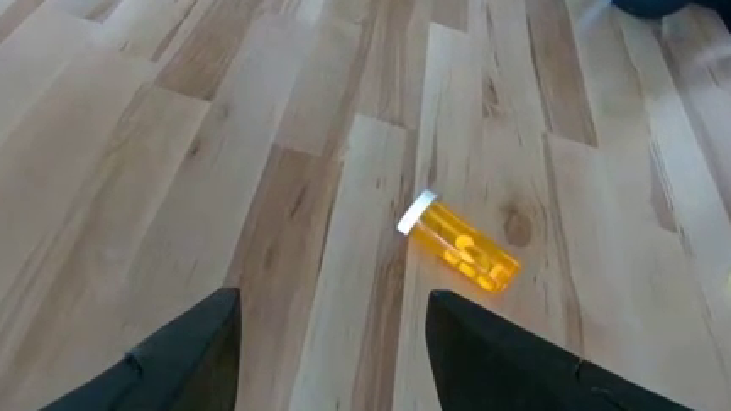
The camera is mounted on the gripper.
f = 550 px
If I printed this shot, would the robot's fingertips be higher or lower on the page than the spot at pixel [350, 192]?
Lower
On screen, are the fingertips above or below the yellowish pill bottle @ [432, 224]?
Below
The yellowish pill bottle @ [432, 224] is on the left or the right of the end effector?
Right
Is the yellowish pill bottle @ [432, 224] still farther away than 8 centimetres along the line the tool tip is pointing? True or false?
True
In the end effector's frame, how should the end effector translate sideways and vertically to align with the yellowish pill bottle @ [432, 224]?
6.3 centimetres to the right; 4.7 centimetres down
